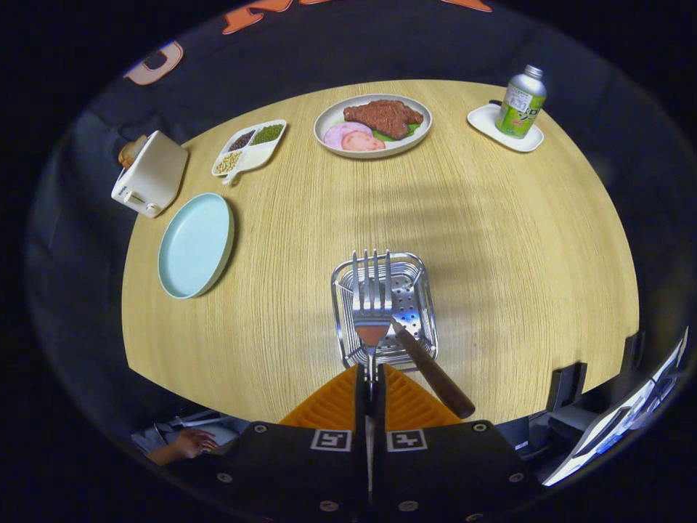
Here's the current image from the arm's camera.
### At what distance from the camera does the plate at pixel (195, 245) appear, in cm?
Somewhere near 37.0 centimeters.

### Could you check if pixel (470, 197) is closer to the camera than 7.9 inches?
no

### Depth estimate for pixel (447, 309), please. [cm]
It's roughly 24.7 centimeters from the lens.

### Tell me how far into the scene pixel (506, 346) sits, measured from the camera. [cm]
About 21.4 centimeters.

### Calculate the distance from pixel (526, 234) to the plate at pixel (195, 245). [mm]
~523 millimeters

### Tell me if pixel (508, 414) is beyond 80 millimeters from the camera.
yes

